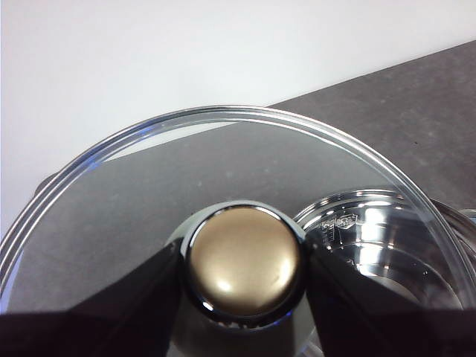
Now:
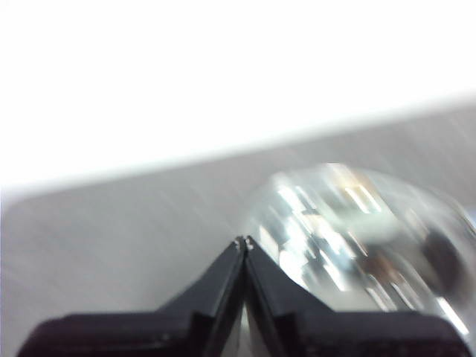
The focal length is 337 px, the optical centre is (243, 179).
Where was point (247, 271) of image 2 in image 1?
on the gripper
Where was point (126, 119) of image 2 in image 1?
[149, 97]
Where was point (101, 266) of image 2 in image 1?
hidden
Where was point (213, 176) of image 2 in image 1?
[242, 151]
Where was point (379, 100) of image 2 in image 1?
[424, 42]
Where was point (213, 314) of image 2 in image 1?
on the gripper
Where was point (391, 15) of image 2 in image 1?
out of view
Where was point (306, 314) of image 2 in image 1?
on the gripper
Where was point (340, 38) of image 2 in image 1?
out of view
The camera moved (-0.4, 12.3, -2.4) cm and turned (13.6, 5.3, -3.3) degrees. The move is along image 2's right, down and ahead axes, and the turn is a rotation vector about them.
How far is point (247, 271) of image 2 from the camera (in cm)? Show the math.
Same point in image 1: it moves with the camera, so can't triangulate
Estimated depth ≈ 10.5 cm
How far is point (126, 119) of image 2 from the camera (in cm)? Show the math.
Same point in image 1: (149, 97)
Lens distortion: small
Corrected for the turn = (149, 97) rotated by (-13.6, -5.3, 3.3) degrees = (120, 171)
Shift in y = 171 − 119 = 52 px
Pixels from centre = 171 − 179 = -8 px
Depth = (focal length × move down − pixels from centre × move ahead) ÷ shift = (337 × 12.3 − (-8) × (-2.4)) ÷ 52 = (4145.1 − 19.2) ÷ 52 = 4125.9 ÷ 52 = 79.3 cm
